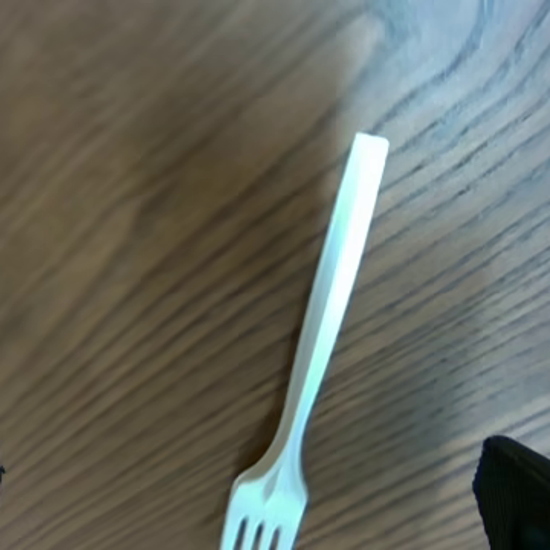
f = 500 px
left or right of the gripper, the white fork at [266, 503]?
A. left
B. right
B. right

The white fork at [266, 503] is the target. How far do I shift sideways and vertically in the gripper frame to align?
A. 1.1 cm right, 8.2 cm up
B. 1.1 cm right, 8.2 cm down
B. 1.1 cm right, 8.2 cm down

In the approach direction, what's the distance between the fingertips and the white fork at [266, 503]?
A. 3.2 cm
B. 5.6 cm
B. 5.6 cm

